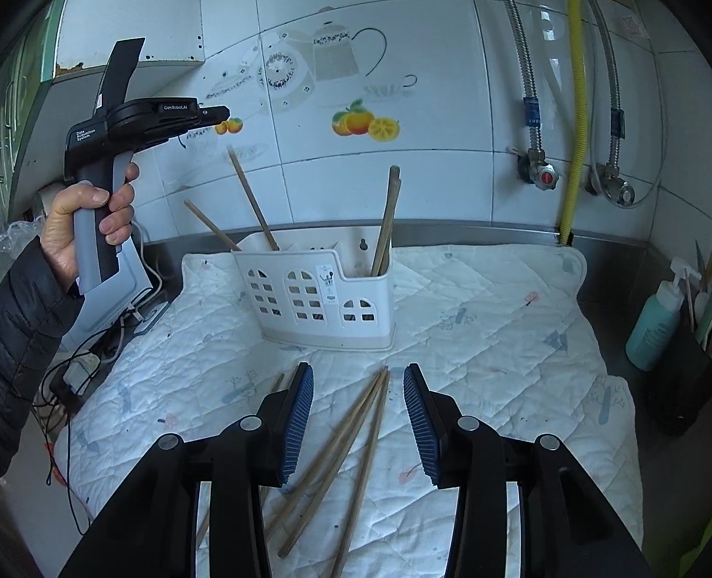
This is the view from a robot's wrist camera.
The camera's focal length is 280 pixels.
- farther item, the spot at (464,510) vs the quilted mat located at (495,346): quilted mat located at (495,346)
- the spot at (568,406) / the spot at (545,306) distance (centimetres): 18.6
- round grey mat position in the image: round grey mat not found
